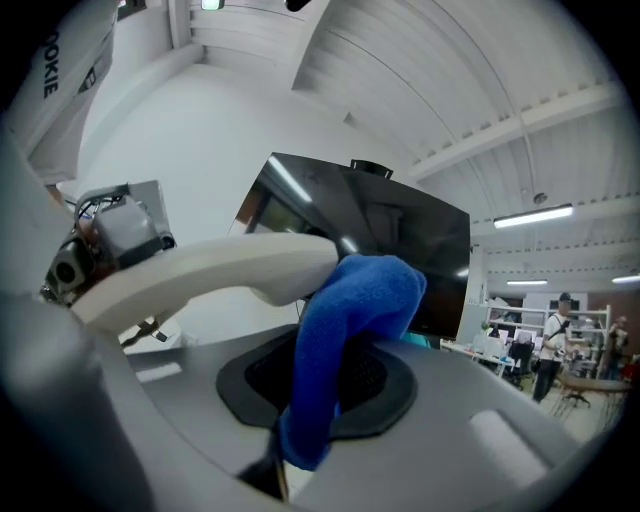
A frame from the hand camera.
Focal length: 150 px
the spot at pixel (203,149) vs the spot at pixel (324,371) closest = the spot at pixel (324,371)
farther from camera (the spot at pixel (331,234) vs the cloth at (350,310)) = the spot at pixel (331,234)
spatial distance the spot at pixel (392,200) to the spot at pixel (399,165) = 58.7 inches
